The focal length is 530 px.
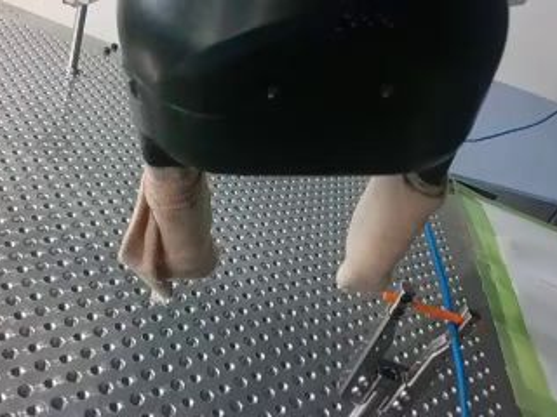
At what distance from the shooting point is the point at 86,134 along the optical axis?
565 millimetres

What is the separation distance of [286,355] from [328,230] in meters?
0.213

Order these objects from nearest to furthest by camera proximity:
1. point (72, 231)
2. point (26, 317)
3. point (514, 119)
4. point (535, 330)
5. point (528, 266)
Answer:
1. point (26, 317)
2. point (72, 231)
3. point (535, 330)
4. point (528, 266)
5. point (514, 119)

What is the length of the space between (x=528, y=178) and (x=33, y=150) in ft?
2.582

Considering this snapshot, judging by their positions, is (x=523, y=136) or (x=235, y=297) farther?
(x=523, y=136)

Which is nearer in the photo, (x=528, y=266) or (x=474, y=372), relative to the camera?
(x=474, y=372)

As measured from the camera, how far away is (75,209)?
45.4cm

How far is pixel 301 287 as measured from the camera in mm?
476

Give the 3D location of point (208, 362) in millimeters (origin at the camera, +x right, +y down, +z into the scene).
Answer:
(-50, 108, 367)

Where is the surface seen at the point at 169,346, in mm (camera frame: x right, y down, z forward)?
(-77, 97, 367)

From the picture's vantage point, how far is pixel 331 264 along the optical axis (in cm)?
52.6

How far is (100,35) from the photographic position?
0.868 m

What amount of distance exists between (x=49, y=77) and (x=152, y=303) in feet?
1.283

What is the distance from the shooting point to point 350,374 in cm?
23.4

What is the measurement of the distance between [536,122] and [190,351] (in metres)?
1.066

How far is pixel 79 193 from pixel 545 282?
0.570 meters

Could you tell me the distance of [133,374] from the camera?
338 millimetres

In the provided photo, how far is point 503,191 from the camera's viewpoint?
88.4 centimetres

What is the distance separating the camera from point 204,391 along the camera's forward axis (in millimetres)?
348

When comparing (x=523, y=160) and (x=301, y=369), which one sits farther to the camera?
(x=523, y=160)

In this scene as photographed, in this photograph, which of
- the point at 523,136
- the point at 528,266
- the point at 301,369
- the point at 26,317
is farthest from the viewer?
the point at 523,136

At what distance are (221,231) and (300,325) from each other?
0.407ft

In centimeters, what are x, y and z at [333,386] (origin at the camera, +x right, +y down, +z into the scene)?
(4.0, 13.2, 38.9)
